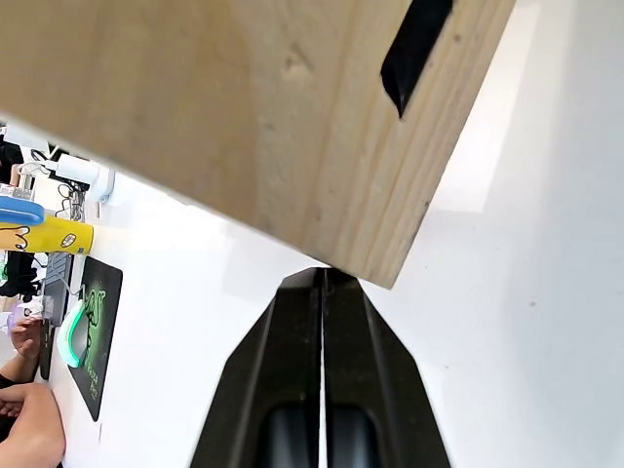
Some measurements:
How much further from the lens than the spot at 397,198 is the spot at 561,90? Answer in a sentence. Relative to the spot at 397,198, the spot at 561,90 is further back by 2.9 cm.
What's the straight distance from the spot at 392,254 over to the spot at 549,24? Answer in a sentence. The estimated distance from the spot at 549,24 to the spot at 392,254 is 12.8 cm.
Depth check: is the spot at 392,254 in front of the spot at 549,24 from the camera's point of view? yep
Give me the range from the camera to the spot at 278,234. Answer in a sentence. In this image, the depth of the spot at 278,234 is roughly 6.8 cm.
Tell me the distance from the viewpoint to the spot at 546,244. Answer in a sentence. The z-distance from the camera to the spot at 546,244 is 11.7 cm.
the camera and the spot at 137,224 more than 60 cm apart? nope
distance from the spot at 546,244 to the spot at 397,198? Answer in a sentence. The distance separating the spot at 546,244 and the spot at 397,198 is roughly 7.1 cm.
